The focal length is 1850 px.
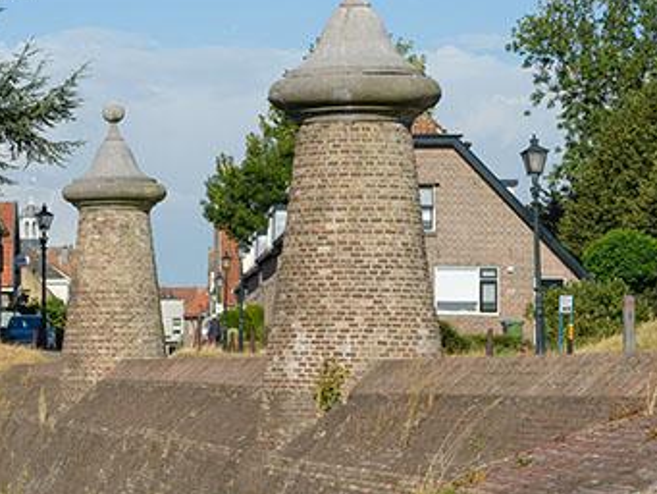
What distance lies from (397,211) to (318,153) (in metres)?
0.77

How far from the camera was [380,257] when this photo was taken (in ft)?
47.6

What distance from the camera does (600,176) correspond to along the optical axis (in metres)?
67.0

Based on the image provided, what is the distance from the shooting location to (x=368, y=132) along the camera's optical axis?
14.5 m

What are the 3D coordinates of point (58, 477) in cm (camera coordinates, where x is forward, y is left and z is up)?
(2240, 330, -282)

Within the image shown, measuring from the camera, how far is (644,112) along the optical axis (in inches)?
2648

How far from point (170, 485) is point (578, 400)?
7033 mm

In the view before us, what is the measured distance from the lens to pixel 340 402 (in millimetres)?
14347

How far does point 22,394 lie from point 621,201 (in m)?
39.8

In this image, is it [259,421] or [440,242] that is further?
[440,242]

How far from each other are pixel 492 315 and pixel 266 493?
41819 millimetres

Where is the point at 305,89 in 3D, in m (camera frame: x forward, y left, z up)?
(14.46, 0.18, 1.23)

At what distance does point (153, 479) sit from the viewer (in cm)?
1783

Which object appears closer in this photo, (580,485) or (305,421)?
(580,485)

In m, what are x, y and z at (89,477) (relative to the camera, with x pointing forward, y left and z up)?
(20.64, 2.69, -2.60)

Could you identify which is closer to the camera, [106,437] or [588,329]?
[106,437]

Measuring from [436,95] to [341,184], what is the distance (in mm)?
1078

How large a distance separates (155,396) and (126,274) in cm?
494

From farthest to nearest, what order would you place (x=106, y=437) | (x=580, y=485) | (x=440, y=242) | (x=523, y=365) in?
(x=440, y=242), (x=106, y=437), (x=523, y=365), (x=580, y=485)

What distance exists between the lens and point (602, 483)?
8.22 meters

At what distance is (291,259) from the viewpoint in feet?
48.5

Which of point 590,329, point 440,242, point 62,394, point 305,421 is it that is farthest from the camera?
point 440,242

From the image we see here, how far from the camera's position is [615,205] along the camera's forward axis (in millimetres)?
66636
